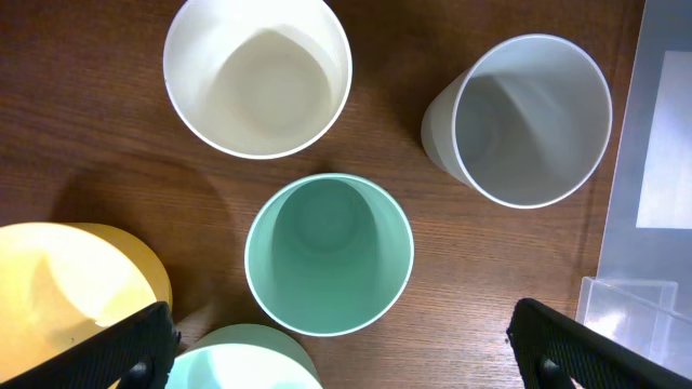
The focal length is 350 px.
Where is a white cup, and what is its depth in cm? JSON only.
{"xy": [517, 120], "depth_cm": 22.1}
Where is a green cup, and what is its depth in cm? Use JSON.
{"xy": [330, 244], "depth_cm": 24.3}
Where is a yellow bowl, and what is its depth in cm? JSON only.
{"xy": [82, 273], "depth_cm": 23.5}
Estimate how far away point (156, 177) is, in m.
0.231
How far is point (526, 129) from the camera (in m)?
0.214
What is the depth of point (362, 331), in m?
0.258
